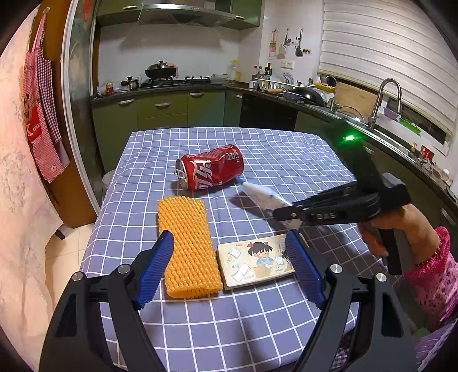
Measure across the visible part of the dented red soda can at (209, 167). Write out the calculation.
Physical span ≈ 11.8 cm
Edge pixels: (176, 176), (243, 160)
Span in the image = √((243 − 176)² + (176 − 160)²) = 69 px
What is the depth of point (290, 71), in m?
1.41
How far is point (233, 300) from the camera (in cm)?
15.8
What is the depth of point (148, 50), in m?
1.28
